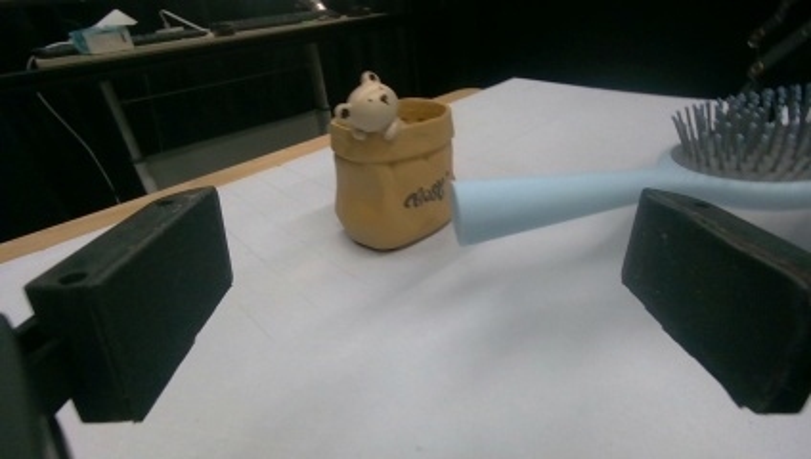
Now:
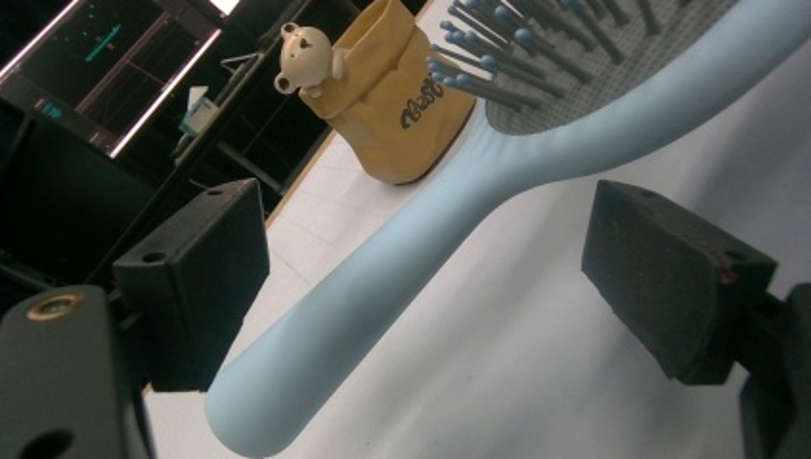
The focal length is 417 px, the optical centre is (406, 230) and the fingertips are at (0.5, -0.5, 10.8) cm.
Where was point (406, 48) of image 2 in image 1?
[439, 151]
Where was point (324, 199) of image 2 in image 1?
[260, 214]
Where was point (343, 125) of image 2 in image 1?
[358, 172]
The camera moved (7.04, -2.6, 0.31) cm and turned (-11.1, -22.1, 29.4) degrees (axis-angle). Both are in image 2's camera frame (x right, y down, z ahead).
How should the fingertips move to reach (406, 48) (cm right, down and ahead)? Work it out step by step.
Match in image 1: (439, 151)
Lens distortion: small
Corrected for the turn = (439, 151) rotated by (11.1, 22.1, -29.4) degrees = (540, 2)
Parallax in x = 540 - 406 = 134 px
Pixels from centre = 540 - 406 = 134 px
Depth = (focal length * move right - pixels from centre * move ahead) / parallax = (417 * 7.04 - 134 * 0.31) / 134 = (2935.68 - 41.54) / 134 = 2894.14 / 134 = 21.6 cm
Right of the camera = (x - centre x) * depth / focal length = (406 - 406) * 21.6 / 417 = 0.0 cm
Down from the camera = (y - centre y) * depth / focal length = (48 - 230) * 21.6 / 417 = -9.4 cm
Offset = (right, down, depth) - fingertips = (0.0, -9.4, 21.6) - (0.5, -0.5, 10.8) = (-0.5, -8.9, 10.8) cm
Between the fingers? no
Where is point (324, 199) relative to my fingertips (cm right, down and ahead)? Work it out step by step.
Match in image 1: (260, 214)
Lens distortion: small
Corrected for the turn = (260, 214) rotated by (11.1, 22.1, -29.4) degrees = (410, 169)
Parallax in x = 410 - 324 = 86 px
Pixels from centre = 410 - 406 = 4 px
Depth = (focal length * move right - pixels from centre * move ahead) / parallax = (417 * 7.04 - 4 * 0.31) / 86 = (2935.68 - 1.24) / 86 = 2934.44 / 86 = 34.1 cm
Right of the camera = (x - centre x) * depth / focal length = (324 - 406) * 34.1 / 417 = -6.7 cm
Down from the camera = (y - centre y) * depth / focal length = (199 - 230) * 34.1 / 417 = -2.5 cm
Offset = (right, down, depth) - fingertips = (-6.7, -2.5, 34.1) - (0.5, -0.5, 10.8) = (-7.2, -2.0, 23.3) cm
Between the fingers? no
